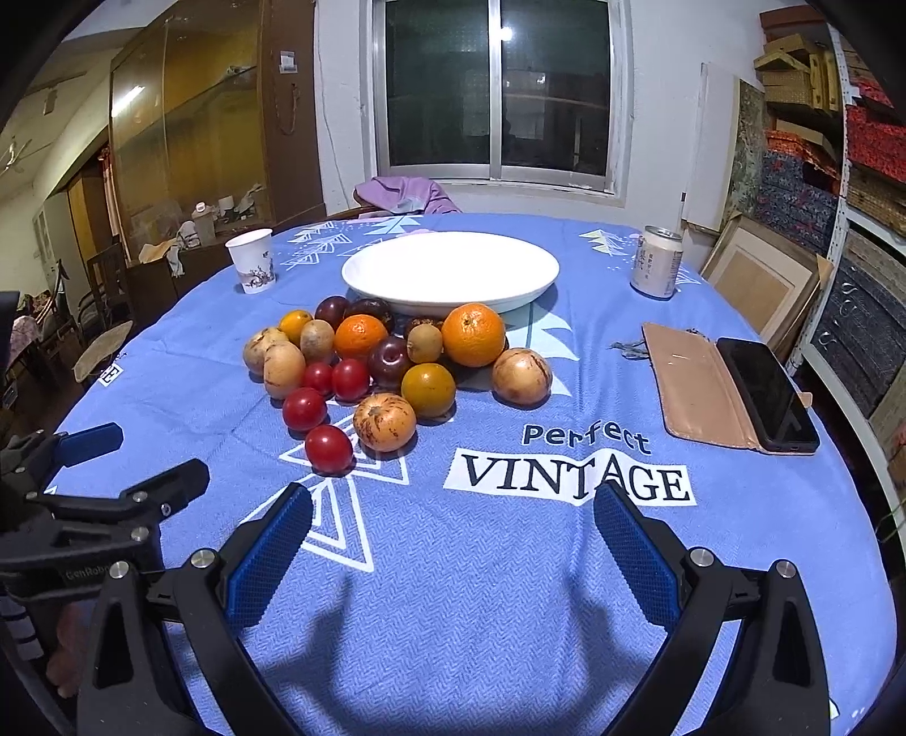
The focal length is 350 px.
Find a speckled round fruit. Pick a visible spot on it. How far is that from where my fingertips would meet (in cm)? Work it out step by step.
Where the fingertips would meet: at (457, 482), depth ≈ 12.9 cm
Speckled round fruit: at (385, 421), depth ≈ 20.5 cm
Ahead = object depth − fingertip depth = 20.5 − 12.9 = 7.6 cm
Right of the fingertips ≈ -4.3 cm
Down from the fingertips ≈ -1.6 cm
Distance = √(ahead² + right² + down²) = √(7.6² + (-4.3)² + (-1.6)²) = 8.9 cm
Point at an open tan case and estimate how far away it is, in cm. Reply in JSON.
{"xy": [730, 385], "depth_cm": 26.0}
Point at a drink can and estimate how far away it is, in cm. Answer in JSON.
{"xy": [656, 261], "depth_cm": 37.8}
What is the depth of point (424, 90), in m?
1.179
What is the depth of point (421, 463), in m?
0.216
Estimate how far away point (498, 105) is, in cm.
115.9
